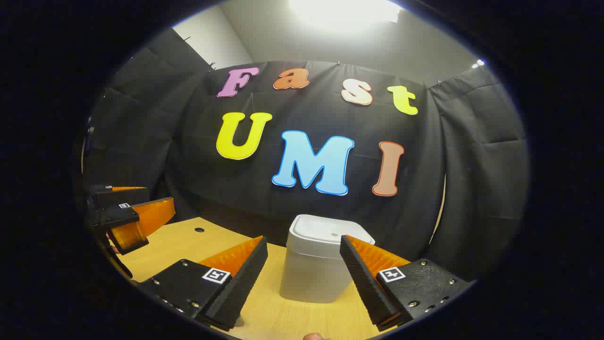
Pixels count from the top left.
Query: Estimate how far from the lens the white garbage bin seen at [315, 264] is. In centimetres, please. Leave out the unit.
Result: 23.5
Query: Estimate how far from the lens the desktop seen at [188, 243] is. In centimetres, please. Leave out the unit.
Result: 39.6
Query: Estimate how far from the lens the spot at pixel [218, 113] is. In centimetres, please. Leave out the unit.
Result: 70.4
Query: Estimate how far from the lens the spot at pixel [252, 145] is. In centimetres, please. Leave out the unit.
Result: 67.2
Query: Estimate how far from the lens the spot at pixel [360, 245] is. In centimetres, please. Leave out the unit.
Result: 11.4
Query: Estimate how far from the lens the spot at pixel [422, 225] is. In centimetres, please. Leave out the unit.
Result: 57.0
